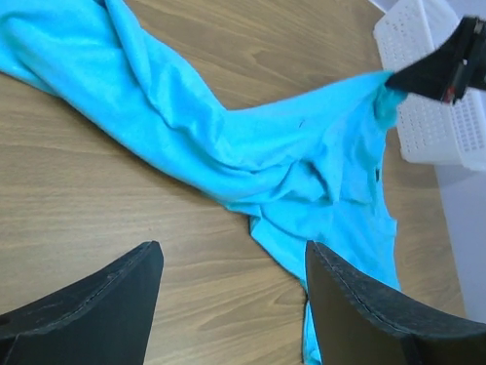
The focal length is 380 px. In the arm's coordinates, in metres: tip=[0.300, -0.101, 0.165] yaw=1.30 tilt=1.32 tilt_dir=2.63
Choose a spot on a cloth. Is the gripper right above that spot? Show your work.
Cloth: pixel (294, 164)
Where the gripper would land: (81, 287)
Offset right in the image ~ 0.199 m
Offset up in the image ~ 0.144 m
Image right, in the arm's axes = (cos(yaw), sin(yaw)) = (cos(1.30), sin(1.30)) = (0.267, 0.964)
Image up, in the arm's axes = (-sin(yaw), cos(yaw)) = (-0.964, 0.267)
Move = offset right * image right + offset up * image up = 0.199 * (0.267, 0.964) + 0.144 * (-0.964, 0.267) = (-0.086, 0.230) m
Target = tip + move = (0.300, -0.101) + (-0.086, 0.230) = (0.214, 0.129) m
Length of the move = sqrt((-0.086)**2 + 0.230**2) = 0.246 m
Lined up (within 0.02 m)? 0.246 >= 0.02, so no
